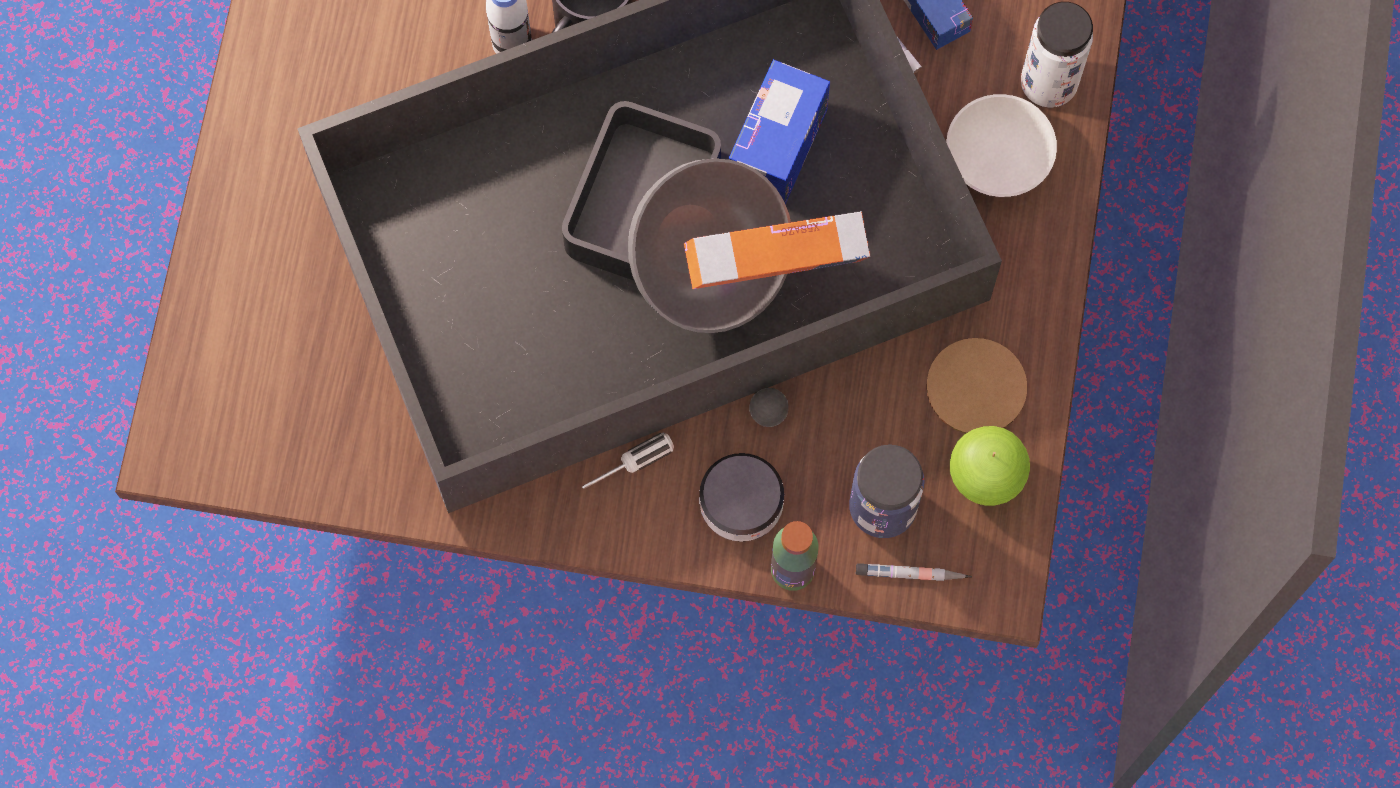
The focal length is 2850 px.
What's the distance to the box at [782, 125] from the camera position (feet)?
About 9.6 feet from the camera.

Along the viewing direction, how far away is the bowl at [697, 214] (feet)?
Roughly 9.5 feet.

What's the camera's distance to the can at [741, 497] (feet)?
The can at [741, 497] sits about 9.3 feet away.

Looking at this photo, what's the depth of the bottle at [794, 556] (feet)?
Its depth is about 9.0 feet.

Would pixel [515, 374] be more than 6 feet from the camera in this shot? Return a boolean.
True

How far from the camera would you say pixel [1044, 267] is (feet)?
9.7 feet from the camera.

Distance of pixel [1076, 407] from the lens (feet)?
About 11.8 feet from the camera.

